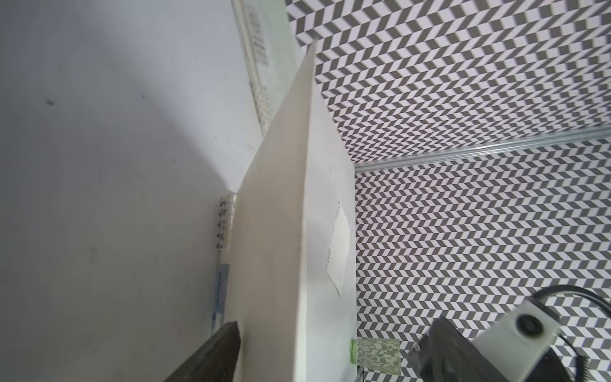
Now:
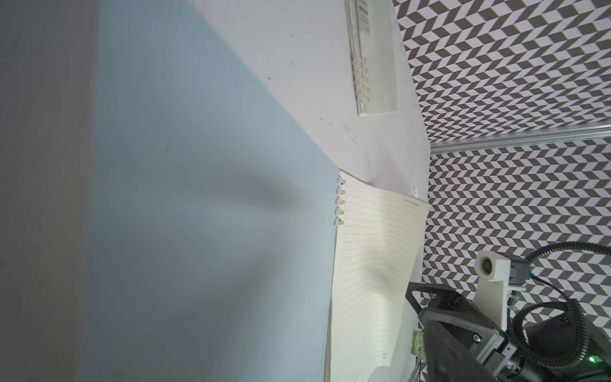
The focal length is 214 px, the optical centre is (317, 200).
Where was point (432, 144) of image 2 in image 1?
[357, 162]
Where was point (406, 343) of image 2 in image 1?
[344, 352]
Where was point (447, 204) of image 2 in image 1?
[372, 215]
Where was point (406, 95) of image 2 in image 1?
[321, 120]
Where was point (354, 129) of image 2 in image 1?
[259, 147]
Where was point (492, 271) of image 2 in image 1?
moved
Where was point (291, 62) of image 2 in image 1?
[174, 84]
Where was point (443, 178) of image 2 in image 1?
[367, 192]
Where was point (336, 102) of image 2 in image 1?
[234, 122]
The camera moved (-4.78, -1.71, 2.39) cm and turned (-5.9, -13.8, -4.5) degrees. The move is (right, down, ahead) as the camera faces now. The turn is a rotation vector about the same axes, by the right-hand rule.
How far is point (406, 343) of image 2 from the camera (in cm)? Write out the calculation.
In image 1: (344, 352)
Lens distortion: small, but non-square pixels can throw off triangulation
Estimated depth ≈ 55.1 cm
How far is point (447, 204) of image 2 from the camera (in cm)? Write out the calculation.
In image 1: (372, 215)
Lens distortion: small
Without the rotation = (372, 215) rotated by (5.9, 13.8, 4.5) degrees = (431, 200)
Shift in x = 431 − 447 = -16 px
Pixels from centre = 431 − 317 = 114 px
Depth = (focal length × move right − pixels from centre × move ahead) ÷ shift = (214 × (-4.78) − 114 × 2.39) ÷ (-16) = (-1022.92 − 272.46) ÷ (-16) = -1295.38 ÷ (-16) = 81.0 cm
